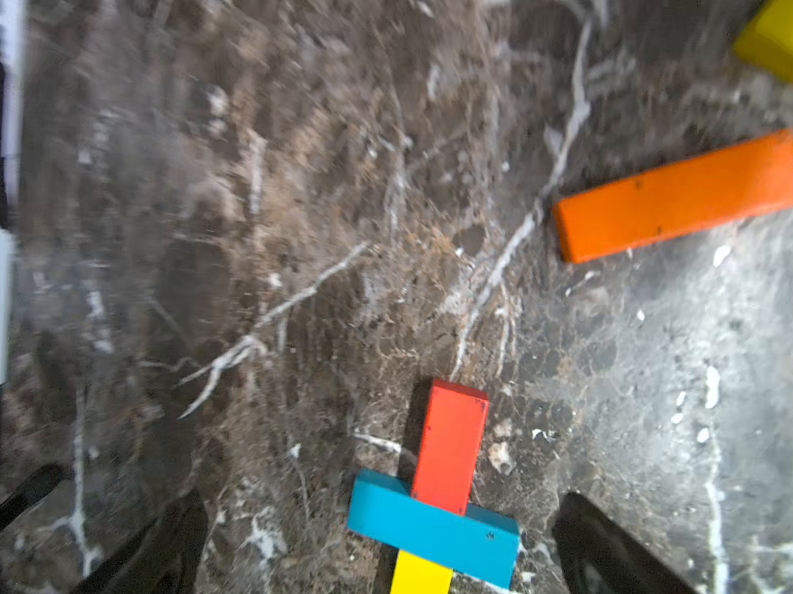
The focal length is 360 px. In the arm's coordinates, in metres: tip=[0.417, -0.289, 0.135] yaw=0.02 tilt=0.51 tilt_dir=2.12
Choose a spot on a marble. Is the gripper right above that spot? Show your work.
Marble: pixel (294, 172)
Spot straight below the gripper: (426, 394)
Gap right in the image ≈ -0.077 m
Gap up in the image ≈ 0.122 m
Image right, in the arm's axes = (cos(yaw), sin(yaw)) = (cos(0.02), sin(0.02)) = (1.000, 0.020)
Image up, in the arm's axes = (-sin(yaw), cos(yaw)) = (-0.020, 1.000)
Move = gap right × image right + gap up × image up = -0.077 × (1.000, 0.020) + 0.122 × (-0.020, 1.000) = (-0.079, 0.120) m
Target = tip + move = (0.417, -0.289) + (-0.079, 0.120) = (0.338, -0.169) m
Length of the move = √((-0.079)² + 0.120²) = 0.144 m
Lined up (within 0.02 m)? 0.144 ≥ 0.02, so no
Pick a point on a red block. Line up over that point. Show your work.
Red block: pixel (457, 406)
Spot straight below the gripper: (426, 394)
Gap right in the image ≈ 0.018 m
Gap up in the image ≈ 0.000 m
Image right, in the arm's axes = (cos(yaw), sin(yaw)) = (cos(0.02), sin(0.02)) = (1.000, 0.020)
Image up, in the arm's axes = (-sin(yaw), cos(yaw)) = (-0.020, 1.000)
Move = gap right × image right + gap up × image up = 0.018 × (1.000, 0.020) + 0.000 × (-0.020, 1.000) = (0.018, 0.000) m
Target = tip + move = (0.417, -0.289) + (0.018, 0.000) = (0.435, -0.289) m
Length of the move = √(0.018² + 0.000²) = 0.018 m
Lined up to begin with (within 0.02 m)? 0.018 < 0.02, so yes
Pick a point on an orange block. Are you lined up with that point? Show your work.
Orange block: pixel (744, 180)
Spot straight below the gripper: (426, 394)
Gap right in the image ≈ 0.136 m
Gap up in the image ≈ 0.097 m
Image right, in the arm's axes = (cos(yaw), sin(yaw)) = (cos(0.02), sin(0.02)) = (1.000, 0.020)
Image up, in the arm's axes = (-sin(yaw), cos(yaw)) = (-0.020, 1.000)
Move = gap right × image right + gap up × image up = 0.136 × (1.000, 0.020) + 0.097 × (-0.020, 1.000) = (0.134, 0.100) m
Target = tip + move = (0.417, -0.289) + (0.134, 0.100) = (0.551, -0.189) m
Length of the move = √(0.134² + 0.100²) = 0.167 m
Lined up (within 0.02 m)? 0.167 ≥ 0.02, so no
